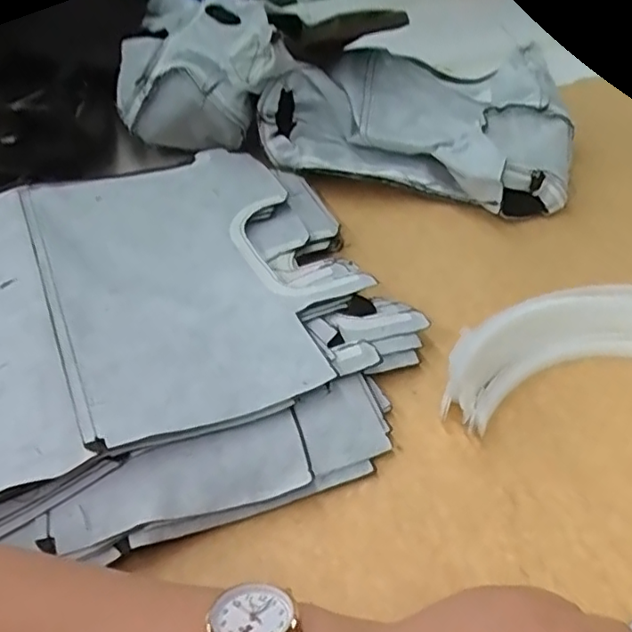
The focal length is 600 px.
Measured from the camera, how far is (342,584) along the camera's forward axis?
27.7cm

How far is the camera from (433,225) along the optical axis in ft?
1.635

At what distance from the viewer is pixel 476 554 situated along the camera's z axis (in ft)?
0.920

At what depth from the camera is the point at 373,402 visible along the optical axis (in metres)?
0.340

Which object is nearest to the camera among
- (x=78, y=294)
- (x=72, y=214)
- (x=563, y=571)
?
(x=563, y=571)

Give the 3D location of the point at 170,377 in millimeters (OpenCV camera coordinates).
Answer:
(-80, 34, 332)

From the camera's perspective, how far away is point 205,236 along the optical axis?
43.5cm

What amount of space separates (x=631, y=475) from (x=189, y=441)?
227mm

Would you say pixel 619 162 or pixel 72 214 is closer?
pixel 72 214

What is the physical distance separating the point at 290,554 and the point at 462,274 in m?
0.244

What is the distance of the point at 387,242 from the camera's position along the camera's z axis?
1.605 feet

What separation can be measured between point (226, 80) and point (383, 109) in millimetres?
139

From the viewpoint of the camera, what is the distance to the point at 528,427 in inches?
13.11

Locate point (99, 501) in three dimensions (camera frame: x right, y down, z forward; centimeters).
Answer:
(-10.5, 9.0, 29.2)

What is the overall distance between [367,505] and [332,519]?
1.9cm

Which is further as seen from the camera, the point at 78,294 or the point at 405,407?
the point at 78,294

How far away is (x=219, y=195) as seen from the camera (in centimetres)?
48.7

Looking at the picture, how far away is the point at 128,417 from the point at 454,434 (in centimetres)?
17.5

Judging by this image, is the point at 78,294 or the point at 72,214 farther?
the point at 72,214

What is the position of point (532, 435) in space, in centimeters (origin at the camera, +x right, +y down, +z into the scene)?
(11.9, 6.6, 32.9)

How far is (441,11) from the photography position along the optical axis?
1.321 meters

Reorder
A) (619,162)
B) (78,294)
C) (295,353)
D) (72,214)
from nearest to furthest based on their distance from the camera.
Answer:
(295,353) < (78,294) < (72,214) < (619,162)

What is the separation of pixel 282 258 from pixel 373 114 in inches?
7.17
